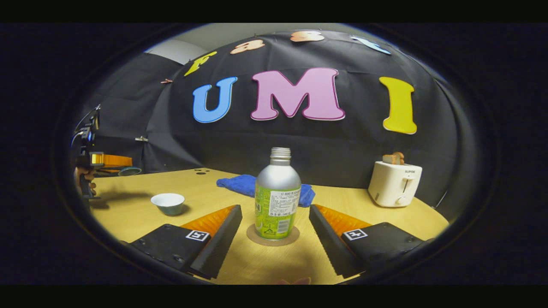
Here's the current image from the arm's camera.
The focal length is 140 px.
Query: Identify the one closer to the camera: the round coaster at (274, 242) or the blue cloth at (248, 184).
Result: That would be the round coaster.
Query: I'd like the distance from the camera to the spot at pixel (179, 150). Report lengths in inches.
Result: 30.4 inches from the camera.
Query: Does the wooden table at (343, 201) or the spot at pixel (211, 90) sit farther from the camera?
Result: The more distant is the spot at pixel (211, 90).
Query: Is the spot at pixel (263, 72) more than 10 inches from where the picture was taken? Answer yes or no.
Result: Yes
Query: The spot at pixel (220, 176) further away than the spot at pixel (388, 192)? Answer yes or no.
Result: Yes
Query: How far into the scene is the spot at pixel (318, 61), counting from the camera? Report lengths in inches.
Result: About 15.4 inches from the camera.
